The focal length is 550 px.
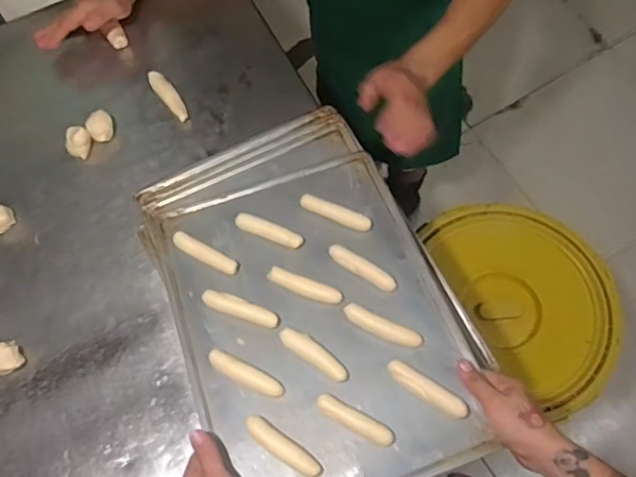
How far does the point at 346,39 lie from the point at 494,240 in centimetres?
47.7

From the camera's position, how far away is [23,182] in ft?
2.799

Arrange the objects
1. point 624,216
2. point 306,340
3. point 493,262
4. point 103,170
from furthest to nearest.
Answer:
point 624,216
point 493,262
point 103,170
point 306,340

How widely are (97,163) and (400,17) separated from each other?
21.22 inches

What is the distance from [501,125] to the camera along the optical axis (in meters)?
1.731

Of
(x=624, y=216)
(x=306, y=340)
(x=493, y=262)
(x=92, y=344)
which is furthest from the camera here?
(x=624, y=216)

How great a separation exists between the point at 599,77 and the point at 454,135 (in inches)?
28.61

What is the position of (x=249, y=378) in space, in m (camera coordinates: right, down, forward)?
(-0.081, 0.167, 0.644)

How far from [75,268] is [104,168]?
16.1cm

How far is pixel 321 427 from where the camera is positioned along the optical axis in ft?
2.030

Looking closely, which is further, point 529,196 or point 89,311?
point 529,196

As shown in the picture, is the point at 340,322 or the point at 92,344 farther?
the point at 92,344

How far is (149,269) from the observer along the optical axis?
79.6 centimetres

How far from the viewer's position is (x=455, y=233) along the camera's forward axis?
3.608ft

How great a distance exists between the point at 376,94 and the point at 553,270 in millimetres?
576

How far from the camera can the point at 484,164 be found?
5.785 feet

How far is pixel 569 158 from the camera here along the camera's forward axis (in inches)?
65.36

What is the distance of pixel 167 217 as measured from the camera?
0.783 meters

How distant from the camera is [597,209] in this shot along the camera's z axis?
1628 millimetres

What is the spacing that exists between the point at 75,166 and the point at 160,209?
17.6 centimetres

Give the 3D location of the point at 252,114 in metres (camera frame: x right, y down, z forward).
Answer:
(-0.103, -0.195, 0.886)

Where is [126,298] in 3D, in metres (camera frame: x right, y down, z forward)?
(-0.275, 0.086, 0.786)
